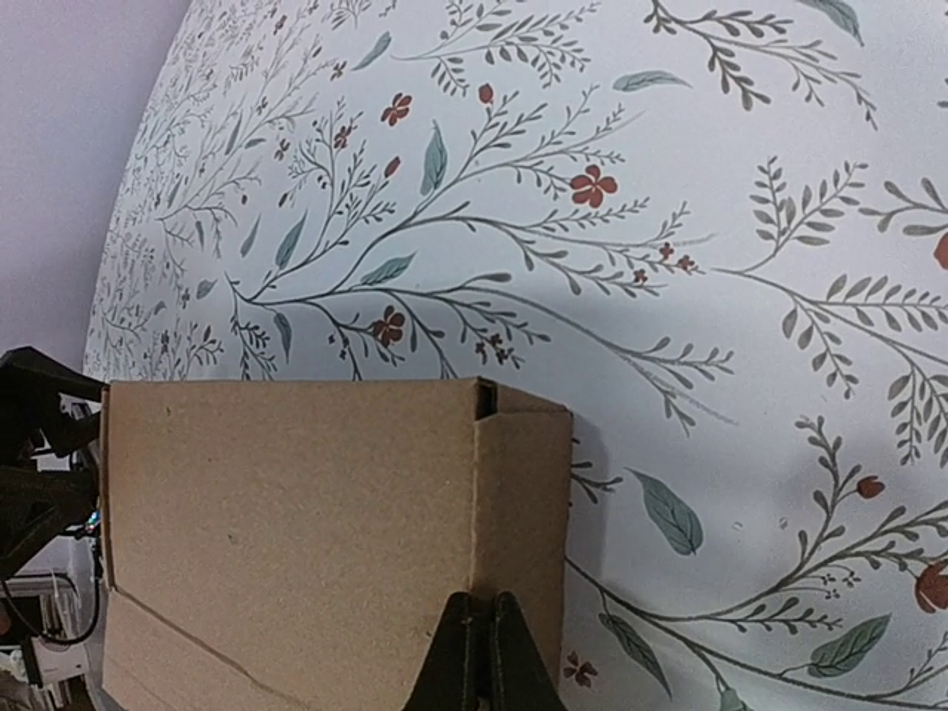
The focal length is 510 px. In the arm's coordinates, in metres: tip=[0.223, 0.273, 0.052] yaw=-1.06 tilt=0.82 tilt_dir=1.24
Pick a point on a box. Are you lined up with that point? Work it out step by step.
Box: at (298, 526)
Spot straight below the gripper: (551, 576)
Error right in the picture ≈ -0.047 m
Error up in the picture ≈ 0.015 m
Picture right, in the arm's axes = (cos(yaw), sin(yaw)) = (cos(-1.06), sin(-1.06)) = (0.489, -0.872)
Picture up, in the arm's axes = (-sin(yaw), cos(yaw)) = (0.872, 0.489)
Move = error right × picture right + error up × picture up = -0.047 × (0.489, -0.872) + 0.015 × (0.872, 0.489) = (-0.010, 0.048) m
Target = tip + move = (0.223, 0.273) + (-0.010, 0.048) = (0.213, 0.321) m
Length of the move = √((-0.010)² + 0.048²) = 0.049 m
Lined up (within 0.02 m)? 0.049 ≥ 0.02, so no
